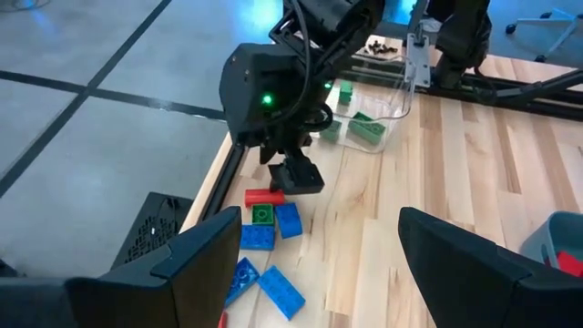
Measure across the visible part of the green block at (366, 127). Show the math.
Physical size ≈ 6.3 cm
Opposite edges: (352, 119), (381, 137)
Size in the image = √((381 − 352)² + (137 − 119)²) = 34 px
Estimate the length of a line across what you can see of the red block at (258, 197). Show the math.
Physical size ≈ 6.1 cm
Opposite edges: (244, 198), (283, 196)
Size in the image = √((283 − 244)² + (198 − 196)²) = 39 px
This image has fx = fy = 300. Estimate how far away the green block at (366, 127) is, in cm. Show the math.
Depth = focal length × physical size / size in the image = 300 × 6.3 / 34 = 55.6 cm
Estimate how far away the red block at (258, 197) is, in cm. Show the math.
Depth = focal length × physical size / size in the image = 300 × 6.1 / 39 = 46.9 cm
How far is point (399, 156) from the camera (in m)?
0.540
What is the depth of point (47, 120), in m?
1.651
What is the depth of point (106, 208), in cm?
137.4
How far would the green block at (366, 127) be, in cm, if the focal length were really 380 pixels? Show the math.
Depth = focal length × physical size / size in the image = 380 × 6.3 / 34 = 70.4 cm
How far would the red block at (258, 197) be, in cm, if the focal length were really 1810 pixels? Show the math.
Depth = focal length × physical size / size in the image = 1810 × 6.1 / 39 = 283.1 cm
